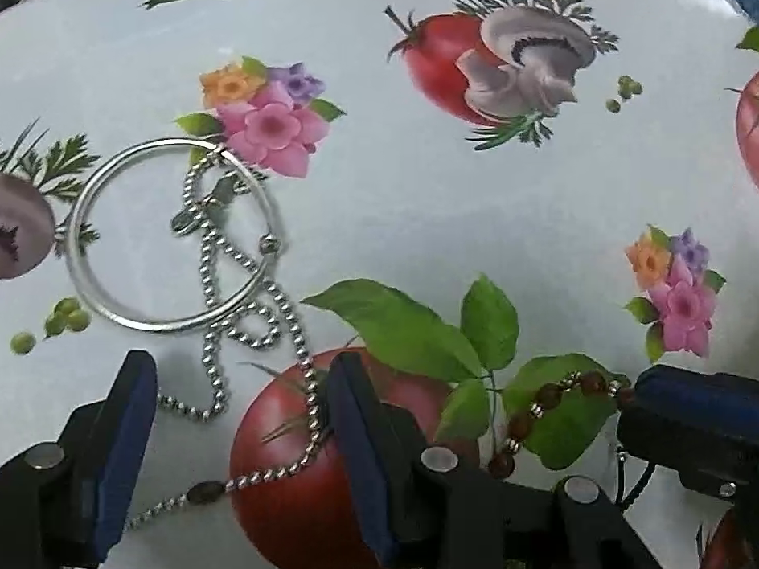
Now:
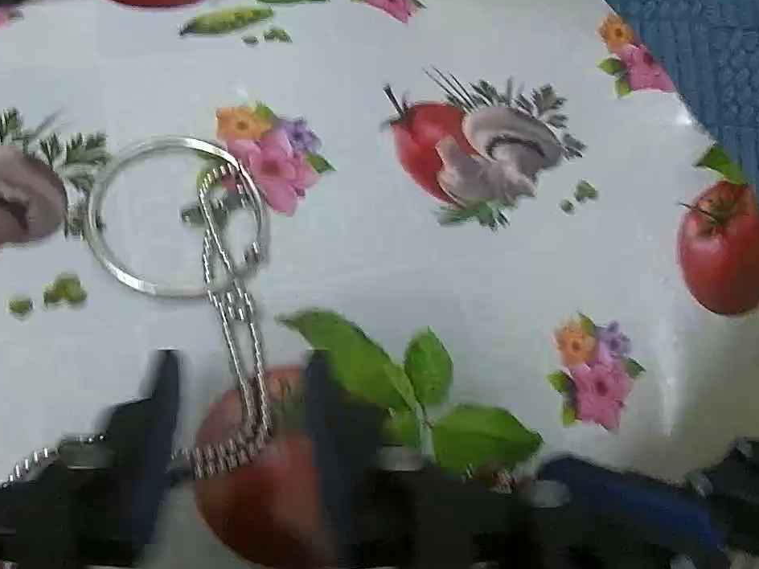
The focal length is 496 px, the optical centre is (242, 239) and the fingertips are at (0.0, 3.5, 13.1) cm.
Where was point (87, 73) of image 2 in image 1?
[57, 74]
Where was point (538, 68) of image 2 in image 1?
out of view
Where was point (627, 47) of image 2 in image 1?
out of view
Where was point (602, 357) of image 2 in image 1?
[681, 272]
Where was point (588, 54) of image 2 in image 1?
out of view
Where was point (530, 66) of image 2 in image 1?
out of view
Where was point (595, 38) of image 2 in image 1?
out of view
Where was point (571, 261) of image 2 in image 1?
[628, 169]
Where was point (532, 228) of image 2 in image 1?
[580, 137]
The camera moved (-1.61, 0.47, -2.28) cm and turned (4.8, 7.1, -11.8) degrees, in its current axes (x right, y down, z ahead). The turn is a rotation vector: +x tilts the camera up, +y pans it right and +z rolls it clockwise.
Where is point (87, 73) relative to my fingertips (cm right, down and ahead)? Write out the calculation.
In image 1: (57, 74)
Lens distortion: large, but it has little effect on this depth
With the camera's turn undone = (57, 74) rotated by (-4.8, -7.1, 11.8) degrees = (25, 71)
Shift in x = 25 - 87 = -62 px
Pixels from centre = 25 - 242 = -217 px
Depth = (focal length · move right - pixels from centre · move ahead) / shift = (496 · (-1.61) - (-217) · (-2.28)) / (-62) = (-798.56 - 494.76) / (-62) = -1293.32 / (-62) = 20.9 cm
Right of the camera ≈ -7.0 cm
Down from the camera ≈ -7.5 cm
Offset = (right, down, depth) - fingertips = (-7.0, -7.5, 20.9) - (0.0, 3.5, 13.1) = (-7.0, -11.0, 7.8) cm
Between the fingers? no
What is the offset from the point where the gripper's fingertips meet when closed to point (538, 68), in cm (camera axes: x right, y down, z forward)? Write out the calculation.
In image 1: out of view, so can't triangulate
Depth by eye ≈ 23.6 cm
Right of the camera ≈ 17.1 cm
Down from the camera ≈ -9.8 cm
Offset = (right, down, depth) - fingertips = (17.1, -9.8, 23.6) - (0.0, 3.5, 13.1) = (17.1, -13.3, 10.5) cm
Between the fingers? no
